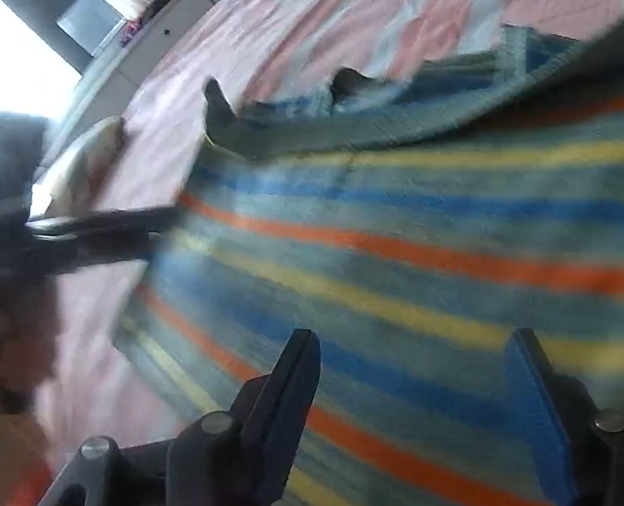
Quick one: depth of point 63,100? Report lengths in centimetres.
approx. 239 cm

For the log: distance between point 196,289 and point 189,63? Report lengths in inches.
approx. 24 in

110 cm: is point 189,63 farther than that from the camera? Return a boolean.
false

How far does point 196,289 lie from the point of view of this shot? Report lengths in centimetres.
approx. 29 cm

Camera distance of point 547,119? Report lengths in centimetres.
approx. 16 cm

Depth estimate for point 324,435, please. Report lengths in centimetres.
approx. 17 cm

